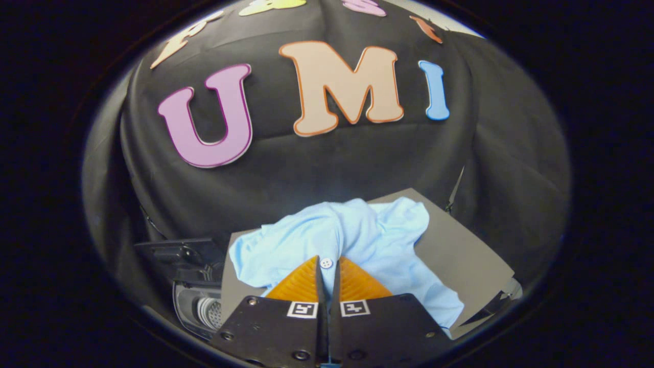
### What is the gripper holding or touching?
The gripper's fingertips are at a white button on the light blue garment.

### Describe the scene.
A gripper with orange fingers reaches towards a light blue piece of clothing lying on a flat grey surface. Behind it hangs a black cloth with large colourful letters, including a purple U, a tan M and a blue I.

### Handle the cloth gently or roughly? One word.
Gently

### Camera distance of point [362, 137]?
~44.0 cm.

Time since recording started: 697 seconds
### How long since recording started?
697 seconds

